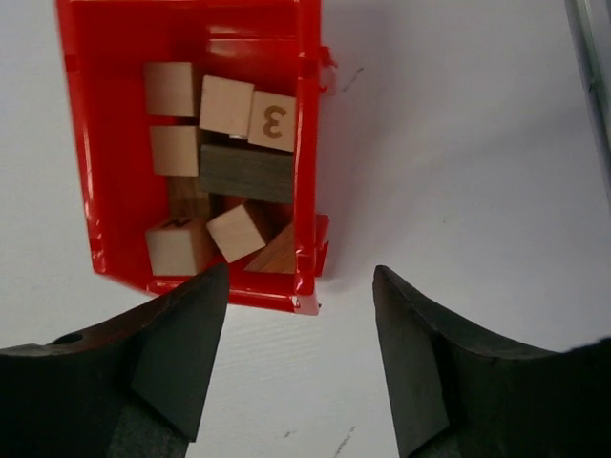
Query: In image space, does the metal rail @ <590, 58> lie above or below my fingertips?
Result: In the picture, the metal rail @ <590, 58> is above the fingertips.
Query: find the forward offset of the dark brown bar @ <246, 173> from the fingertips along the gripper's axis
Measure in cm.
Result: I'd say 8.5 cm.
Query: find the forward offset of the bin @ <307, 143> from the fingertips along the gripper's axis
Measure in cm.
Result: I'd say 4.9 cm.
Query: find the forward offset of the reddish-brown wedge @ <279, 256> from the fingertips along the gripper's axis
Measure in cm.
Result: I'd say 5.6 cm.
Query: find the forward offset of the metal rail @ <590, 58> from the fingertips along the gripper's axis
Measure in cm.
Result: I'd say 12.7 cm.
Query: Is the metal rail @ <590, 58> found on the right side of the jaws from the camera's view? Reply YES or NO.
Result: YES
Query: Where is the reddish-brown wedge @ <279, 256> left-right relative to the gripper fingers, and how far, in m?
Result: 0.016 m to the left, approximately.
